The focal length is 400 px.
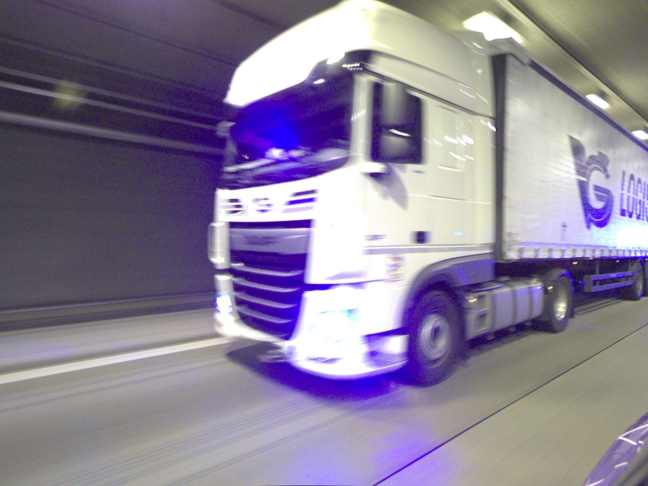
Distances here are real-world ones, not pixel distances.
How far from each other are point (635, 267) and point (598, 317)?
3.75m

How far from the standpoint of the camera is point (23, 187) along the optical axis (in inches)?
288

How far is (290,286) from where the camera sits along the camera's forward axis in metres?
4.53

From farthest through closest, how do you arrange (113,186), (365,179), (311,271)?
(113,186) > (311,271) > (365,179)

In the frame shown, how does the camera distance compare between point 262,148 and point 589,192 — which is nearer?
point 262,148

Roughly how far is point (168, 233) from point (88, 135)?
253 cm

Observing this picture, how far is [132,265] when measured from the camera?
8.60 m

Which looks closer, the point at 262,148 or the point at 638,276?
the point at 262,148

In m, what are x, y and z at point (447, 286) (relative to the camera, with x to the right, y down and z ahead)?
(1.44, 0.49, 4.74)

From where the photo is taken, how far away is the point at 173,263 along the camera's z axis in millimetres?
9230

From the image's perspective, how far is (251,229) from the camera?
5.14m

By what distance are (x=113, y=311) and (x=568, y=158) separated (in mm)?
8426

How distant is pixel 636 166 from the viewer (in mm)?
9825

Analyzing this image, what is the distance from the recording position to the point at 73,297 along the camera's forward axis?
7.84m

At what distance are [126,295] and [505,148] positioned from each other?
25.2ft

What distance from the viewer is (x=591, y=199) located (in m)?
7.55

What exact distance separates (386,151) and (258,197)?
191 centimetres

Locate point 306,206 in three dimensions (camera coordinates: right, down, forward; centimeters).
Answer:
(-19, -37, 426)

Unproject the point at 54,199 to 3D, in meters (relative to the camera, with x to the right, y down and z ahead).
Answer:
(-5.27, -0.83, 7.65)

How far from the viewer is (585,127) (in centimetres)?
730

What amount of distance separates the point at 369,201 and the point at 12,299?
23.5 feet

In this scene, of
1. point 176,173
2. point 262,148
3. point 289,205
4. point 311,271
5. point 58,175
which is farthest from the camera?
point 176,173

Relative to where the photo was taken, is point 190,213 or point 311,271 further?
point 190,213
